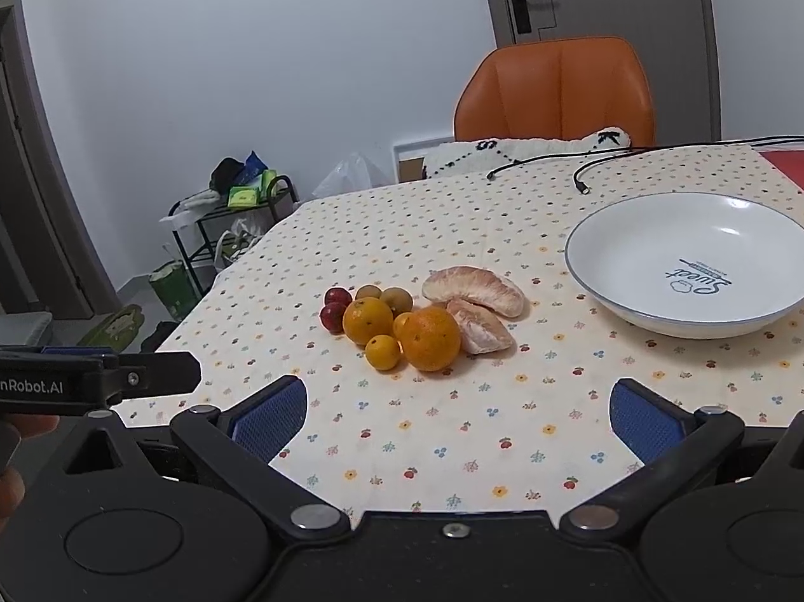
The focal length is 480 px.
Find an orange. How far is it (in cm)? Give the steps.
Location: (429, 336)
Endpoints: (420, 309), (441, 369)
Apparent size = sqrt((441 - 420)^2 + (369 - 309)^2) = 64 px
Physical size: about 4.2 cm
Depth = focal length * physical size / apparent size = 480 * 4.2 / 64 = 31.5 cm
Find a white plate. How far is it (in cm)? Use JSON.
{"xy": [684, 264], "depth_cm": 36.1}
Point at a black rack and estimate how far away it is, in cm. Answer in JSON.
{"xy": [221, 213], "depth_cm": 190.7}
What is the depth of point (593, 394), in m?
0.270
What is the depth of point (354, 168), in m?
1.730
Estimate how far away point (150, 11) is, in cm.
165.2
